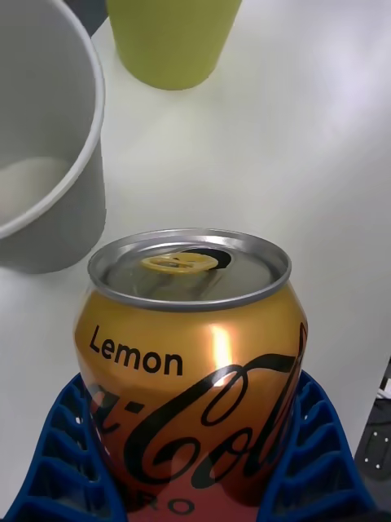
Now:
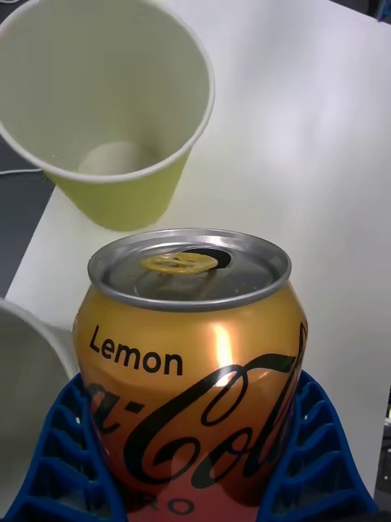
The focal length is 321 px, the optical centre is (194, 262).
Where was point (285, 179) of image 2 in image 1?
[335, 79]
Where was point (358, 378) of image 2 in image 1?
[376, 288]
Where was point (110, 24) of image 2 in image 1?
out of view
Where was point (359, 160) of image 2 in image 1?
out of view
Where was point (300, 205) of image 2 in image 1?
[345, 107]
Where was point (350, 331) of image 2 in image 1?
[376, 240]
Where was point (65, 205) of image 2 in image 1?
[105, 48]
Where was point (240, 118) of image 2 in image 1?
[300, 11]
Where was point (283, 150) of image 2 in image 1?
[337, 52]
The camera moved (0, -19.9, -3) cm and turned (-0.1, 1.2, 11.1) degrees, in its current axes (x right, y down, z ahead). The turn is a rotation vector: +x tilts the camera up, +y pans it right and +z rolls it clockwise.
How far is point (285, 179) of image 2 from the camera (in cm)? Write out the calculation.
In image 1: (335, 79)
Lens distortion: small
Without the rotation = (335, 79) rotated by (0.1, -1.2, -11.1) degrees = (290, 57)
Disparity in y = 57 − 179 = -122 px
Pixels from centre = 57 − 262 = -205 px
Depth = (focal length × move down − pixels from centre × move ahead) ÷ disparity = (321 × (-19.9) − (-205) × (-3)) ÷ (-122) = (-6387.9 − 615) ÷ (-122) = -7002.9 ÷ (-122) = 57.4 cm
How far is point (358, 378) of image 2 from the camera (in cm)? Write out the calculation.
In image 1: (376, 288)
Lens distortion: small
Without the rotation = (376, 288) rotated by (0.1, -1.2, -11.1) degrees = (369, 253)
Disparity in y = 253 − 378 = -125 px
Pixels from centre = 253 − 262 = -9 px
Depth = (focal length × move down − pixels from centre × move ahead) ÷ disparity = (321 × (-19.9) − (-9) × (-3)) ÷ (-125) = (-6387.9 − 27) ÷ (-125) = -6414.9 ÷ (-125) = 51.3 cm
